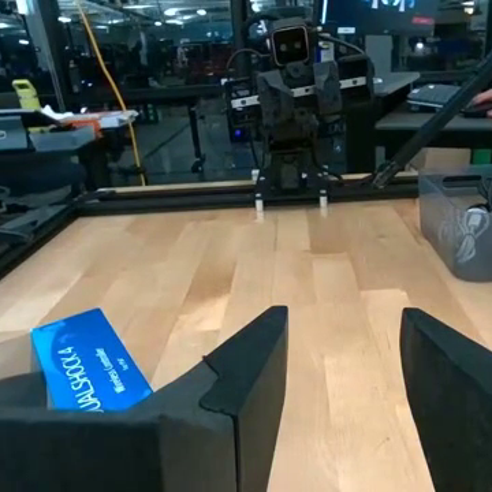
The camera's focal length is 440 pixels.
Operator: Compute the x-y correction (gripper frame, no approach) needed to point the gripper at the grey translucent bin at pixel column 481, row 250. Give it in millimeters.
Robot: Right 175 mm; down 103 mm.
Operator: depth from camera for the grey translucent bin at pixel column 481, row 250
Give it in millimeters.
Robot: 464 mm.
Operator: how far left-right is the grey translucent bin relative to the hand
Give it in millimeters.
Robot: Right 175 mm.
